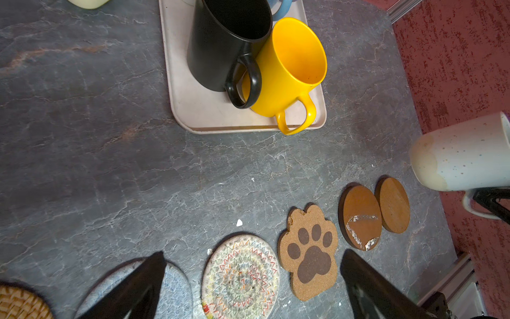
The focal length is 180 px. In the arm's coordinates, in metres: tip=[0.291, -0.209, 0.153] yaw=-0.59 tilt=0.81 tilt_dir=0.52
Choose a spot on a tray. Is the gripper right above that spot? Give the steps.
Tray: pixel (204, 111)
Where the gripper would land: (200, 229)
Offset right in the picture ≈ -0.005 m, after correcting for the viewing angle (in raw pixels, the point is right of the landing spot)
Offset up in the picture ≈ 0.146 m
Picture right, in the arm's axes = (cos(yaw), sin(yaw)) = (cos(-0.59), sin(-0.59)) = (0.831, -0.556)
Picture up, in the arm's axes = (-sin(yaw), cos(yaw)) = (0.556, 0.831)
Move = offset right · picture right + offset up · picture up = -0.005 · (0.831, -0.556) + 0.146 · (0.556, 0.831) = (0.077, 0.124) m
Target = tip + move = (0.291, -0.209) + (0.077, 0.124) = (0.368, -0.085) m
Length of the move = √(0.077² + 0.124²) = 0.146 m
Lined up (within 0.02 m)? 0.146 ≥ 0.02, so no
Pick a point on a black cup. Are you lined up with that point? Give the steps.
Black cup: pixel (218, 39)
Where the gripper would land: (200, 229)
Offset right in the picture ≈ -0.010 m, after correcting for the viewing angle (in raw pixels, the point is right of the landing spot)
Offset up in the picture ≈ 0.179 m
Picture right, in the arm's axes = (cos(yaw), sin(yaw)) = (cos(-0.59), sin(-0.59)) = (0.831, -0.556)
Picture up, in the arm's axes = (-sin(yaw), cos(yaw)) = (0.556, 0.831)
Move = offset right · picture right + offset up · picture up = -0.010 · (0.831, -0.556) + 0.179 · (0.556, 0.831) = (0.091, 0.154) m
Target = tip + move = (0.291, -0.209) + (0.091, 0.154) = (0.382, -0.055) m
Length of the move = √(0.091² + 0.154²) = 0.179 m
Lined up (within 0.02 m)? 0.179 ≥ 0.02, so no
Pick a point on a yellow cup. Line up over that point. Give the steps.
Yellow cup: pixel (291, 58)
Where the gripper would land: (200, 229)
Offset right in the picture ≈ 0.099 m
Offset up in the picture ≈ 0.217 m
Picture right, in the arm's axes = (cos(yaw), sin(yaw)) = (cos(-0.59), sin(-0.59)) = (0.831, -0.556)
Picture up, in the arm's axes = (-sin(yaw), cos(yaw)) = (0.556, 0.831)
Move = offset right · picture right + offset up · picture up = 0.099 · (0.831, -0.556) + 0.217 · (0.556, 0.831) = (0.203, 0.125) m
Target = tip + move = (0.291, -0.209) + (0.203, 0.125) = (0.494, -0.084) m
Length of the move = √(0.203² + 0.125²) = 0.238 m
Lined up already (within 0.02 m)? 0.238 ≥ 0.02, so no
